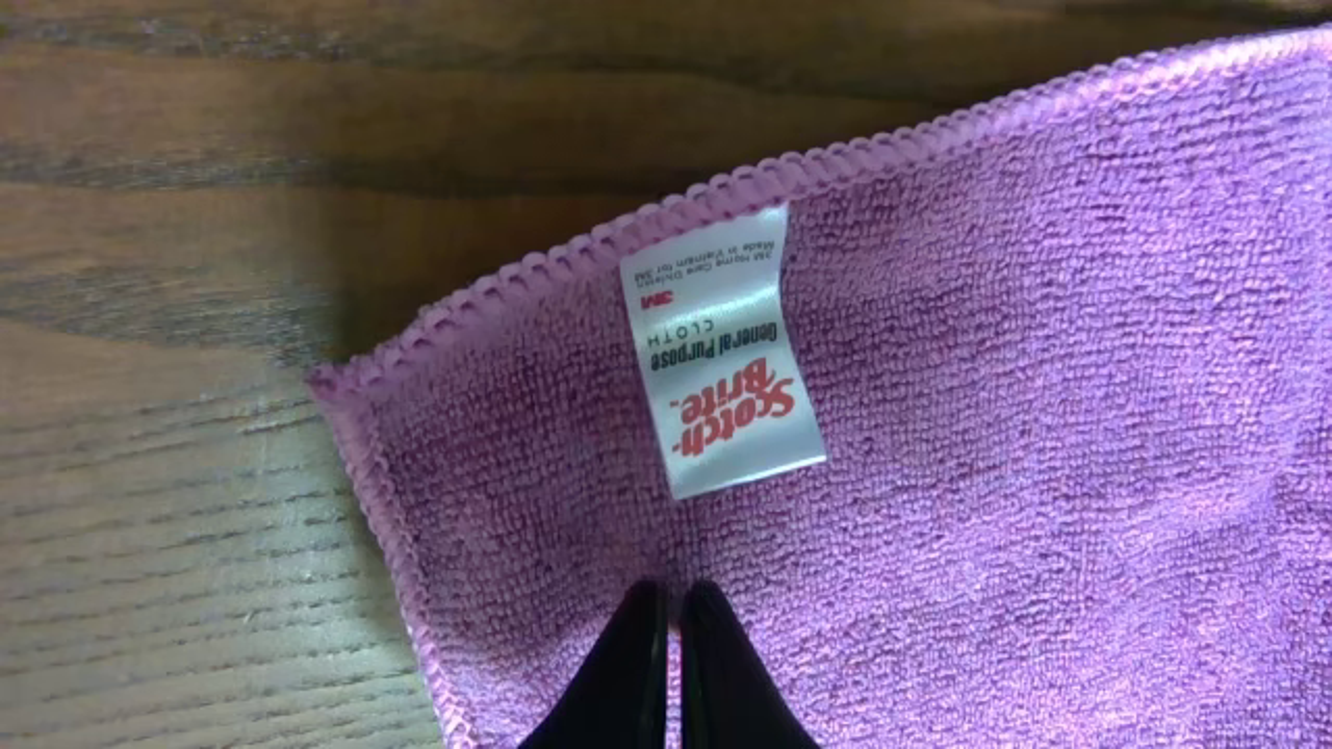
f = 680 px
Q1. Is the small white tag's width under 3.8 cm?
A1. Yes

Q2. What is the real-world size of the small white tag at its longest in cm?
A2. 3.6

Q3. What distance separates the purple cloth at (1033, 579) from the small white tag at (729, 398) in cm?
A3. 6.3

